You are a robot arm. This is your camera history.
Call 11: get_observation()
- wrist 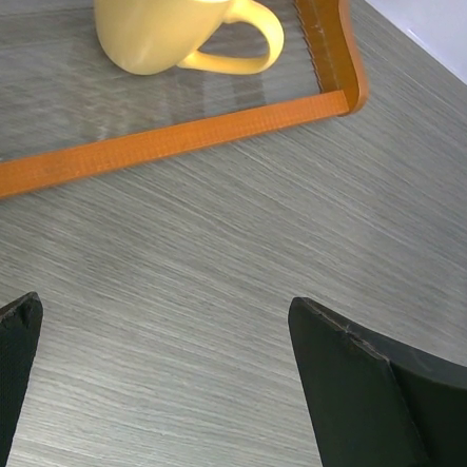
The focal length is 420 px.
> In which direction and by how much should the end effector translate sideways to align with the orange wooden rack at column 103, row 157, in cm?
left 4.4
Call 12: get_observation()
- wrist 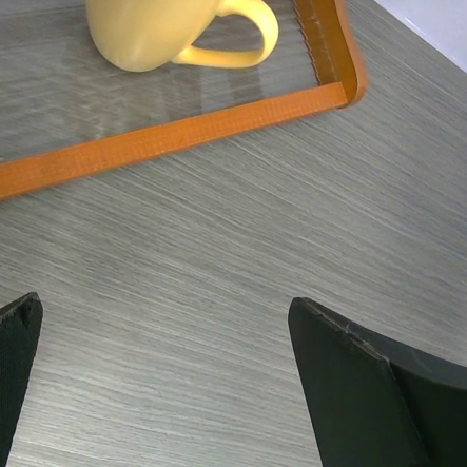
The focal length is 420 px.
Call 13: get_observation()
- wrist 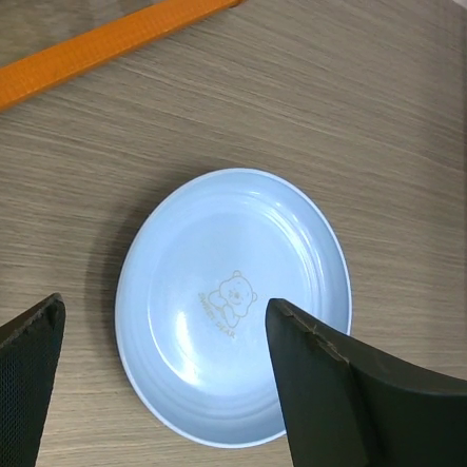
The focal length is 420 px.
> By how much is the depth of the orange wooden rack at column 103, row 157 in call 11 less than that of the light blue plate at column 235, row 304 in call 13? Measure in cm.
4.5
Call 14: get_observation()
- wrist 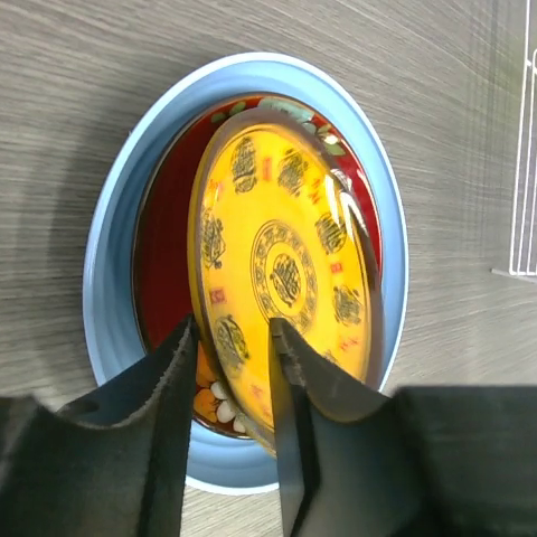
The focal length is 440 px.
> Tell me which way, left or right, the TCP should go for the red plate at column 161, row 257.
left
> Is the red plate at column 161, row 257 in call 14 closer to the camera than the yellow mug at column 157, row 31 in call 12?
yep
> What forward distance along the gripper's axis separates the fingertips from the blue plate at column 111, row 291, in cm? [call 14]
1.1
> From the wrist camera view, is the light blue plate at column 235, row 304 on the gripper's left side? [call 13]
nope
